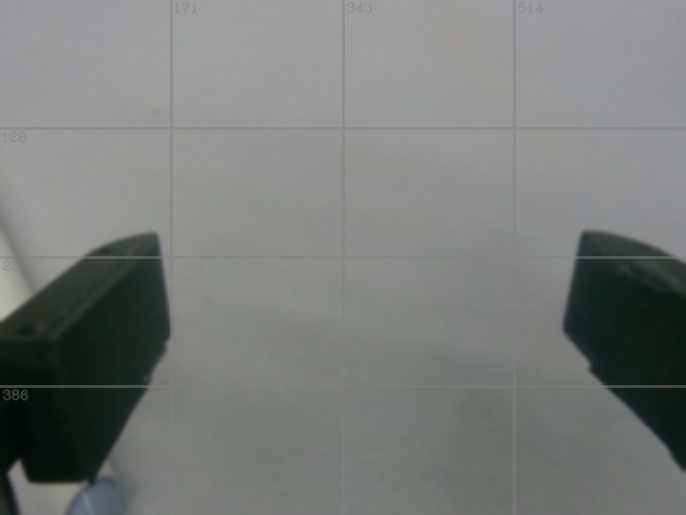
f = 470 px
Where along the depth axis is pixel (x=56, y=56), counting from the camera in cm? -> Approximately 17.4 cm.
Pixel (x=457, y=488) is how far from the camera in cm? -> Approximately 10.8 cm.
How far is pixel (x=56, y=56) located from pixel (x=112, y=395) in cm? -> Approximately 15.9 cm.
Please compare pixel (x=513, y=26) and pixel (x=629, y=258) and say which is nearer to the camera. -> Pixel (x=629, y=258).
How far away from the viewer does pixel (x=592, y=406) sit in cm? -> Approximately 11.9 cm.
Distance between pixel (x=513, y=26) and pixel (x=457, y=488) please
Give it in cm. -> Approximately 17.6 cm.
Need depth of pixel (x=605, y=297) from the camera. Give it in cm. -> Approximately 8.2 cm.
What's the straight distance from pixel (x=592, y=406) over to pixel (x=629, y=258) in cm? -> Approximately 5.8 cm.
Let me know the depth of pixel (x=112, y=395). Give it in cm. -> Approximately 7.2 cm.
